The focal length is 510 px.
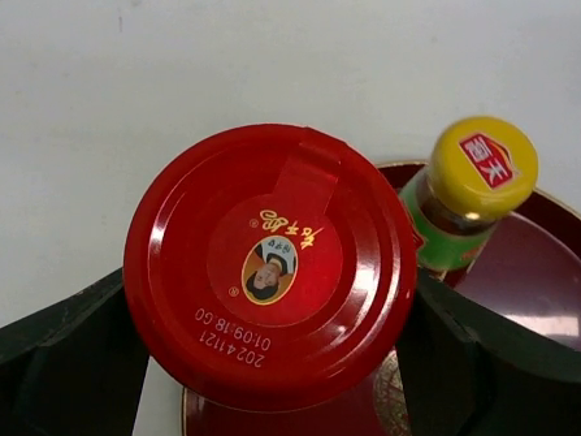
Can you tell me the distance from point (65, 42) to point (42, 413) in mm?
397

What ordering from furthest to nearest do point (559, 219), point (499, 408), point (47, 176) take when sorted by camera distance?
1. point (47, 176)
2. point (559, 219)
3. point (499, 408)

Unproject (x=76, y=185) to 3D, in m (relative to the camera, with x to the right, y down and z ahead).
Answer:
(-0.156, -0.024, 0.367)

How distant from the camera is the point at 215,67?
398 mm

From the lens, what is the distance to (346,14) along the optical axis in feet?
1.350

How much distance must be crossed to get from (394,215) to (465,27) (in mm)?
348

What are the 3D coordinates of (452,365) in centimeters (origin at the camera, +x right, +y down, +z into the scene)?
(2.9, 2.6, 9.0)

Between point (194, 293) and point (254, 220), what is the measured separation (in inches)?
0.82

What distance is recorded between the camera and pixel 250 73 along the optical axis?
395 millimetres

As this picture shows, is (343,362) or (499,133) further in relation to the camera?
(499,133)

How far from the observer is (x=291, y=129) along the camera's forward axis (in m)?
0.121

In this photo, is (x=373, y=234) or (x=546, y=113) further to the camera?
(x=546, y=113)

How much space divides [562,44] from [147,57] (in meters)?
0.331

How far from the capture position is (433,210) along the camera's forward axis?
0.586 feet

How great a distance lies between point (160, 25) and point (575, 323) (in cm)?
37.8

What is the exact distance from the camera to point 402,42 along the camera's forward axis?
402mm

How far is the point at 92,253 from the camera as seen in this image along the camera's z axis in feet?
1.152

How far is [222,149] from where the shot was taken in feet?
0.389

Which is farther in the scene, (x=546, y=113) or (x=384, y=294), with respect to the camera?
(x=546, y=113)

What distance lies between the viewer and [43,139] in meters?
0.380

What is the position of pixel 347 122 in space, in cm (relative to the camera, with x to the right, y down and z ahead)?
(4.3, -7.1, 38.0)

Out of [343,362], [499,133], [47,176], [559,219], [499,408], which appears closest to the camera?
[499,408]
